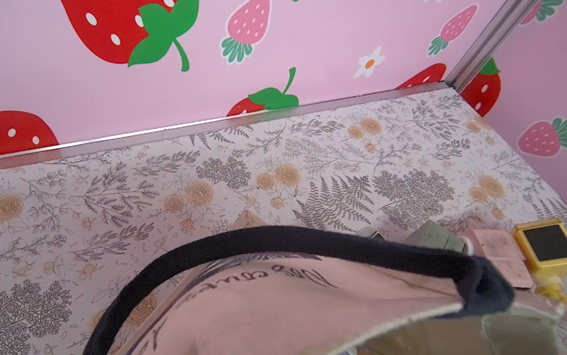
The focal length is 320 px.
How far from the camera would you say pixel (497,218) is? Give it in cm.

~58.3 cm

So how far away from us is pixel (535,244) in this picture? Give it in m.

~0.486 m

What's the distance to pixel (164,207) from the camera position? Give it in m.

~0.427 m

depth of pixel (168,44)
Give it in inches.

~16.6 in

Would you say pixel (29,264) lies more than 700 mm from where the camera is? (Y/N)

N

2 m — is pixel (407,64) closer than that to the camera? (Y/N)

Y

